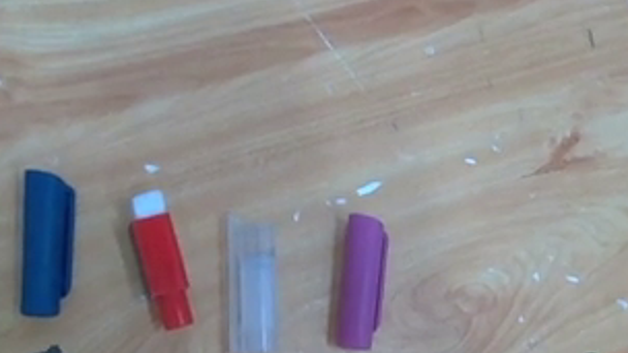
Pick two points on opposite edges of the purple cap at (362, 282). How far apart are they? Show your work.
Physical size ≈ 4.1 cm
Endpoints: (355, 349), (370, 218)
Size in the image = √((370 - 355)² + (349 - 218)²) = 132 px
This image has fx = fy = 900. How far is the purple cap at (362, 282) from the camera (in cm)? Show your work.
Distance = focal length × physical size / size in the image = 900 × 4.1 / 132 = 28.0 cm
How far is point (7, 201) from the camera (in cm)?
26.2
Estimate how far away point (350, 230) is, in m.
0.282
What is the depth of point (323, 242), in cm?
28.7
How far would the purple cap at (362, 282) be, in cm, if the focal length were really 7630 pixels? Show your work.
Distance = focal length × physical size / size in the image = 7630 × 4.1 / 132 = 237.0 cm
